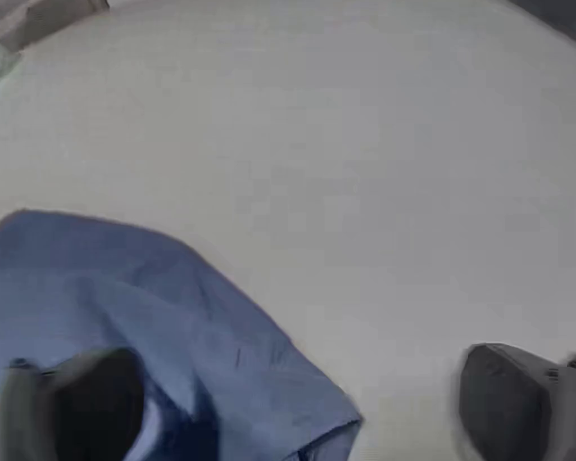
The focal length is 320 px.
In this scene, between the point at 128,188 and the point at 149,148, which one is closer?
the point at 128,188

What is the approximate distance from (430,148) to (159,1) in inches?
35.81

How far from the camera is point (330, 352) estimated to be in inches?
5.82

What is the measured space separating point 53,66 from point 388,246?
0.801 metres

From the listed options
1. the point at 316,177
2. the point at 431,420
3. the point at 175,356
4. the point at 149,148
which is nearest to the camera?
the point at 431,420

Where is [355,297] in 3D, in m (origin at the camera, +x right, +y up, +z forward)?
(0.035, -0.035, 0.163)

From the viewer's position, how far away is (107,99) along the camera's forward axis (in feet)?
1.149

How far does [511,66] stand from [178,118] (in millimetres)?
379

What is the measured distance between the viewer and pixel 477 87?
0.844 ft

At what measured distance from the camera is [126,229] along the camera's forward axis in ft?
0.665

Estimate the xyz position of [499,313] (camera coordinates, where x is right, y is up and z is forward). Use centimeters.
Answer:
(11.0, -4.7, 14.2)

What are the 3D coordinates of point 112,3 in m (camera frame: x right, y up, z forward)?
(-1.519, 1.845, 1.959)

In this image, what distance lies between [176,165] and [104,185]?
70 mm

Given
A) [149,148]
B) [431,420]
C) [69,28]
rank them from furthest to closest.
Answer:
[69,28] → [149,148] → [431,420]

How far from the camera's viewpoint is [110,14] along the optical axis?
783 millimetres

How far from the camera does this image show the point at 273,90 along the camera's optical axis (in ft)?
0.955

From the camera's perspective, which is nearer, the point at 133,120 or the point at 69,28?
the point at 133,120

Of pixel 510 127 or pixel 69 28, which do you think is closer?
pixel 510 127

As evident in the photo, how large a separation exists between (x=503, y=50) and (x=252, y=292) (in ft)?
1.364

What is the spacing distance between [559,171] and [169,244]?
0.289 meters

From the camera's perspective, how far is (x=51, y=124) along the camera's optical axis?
0.344 metres

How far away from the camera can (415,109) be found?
247 millimetres

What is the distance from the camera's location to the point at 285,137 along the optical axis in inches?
9.66
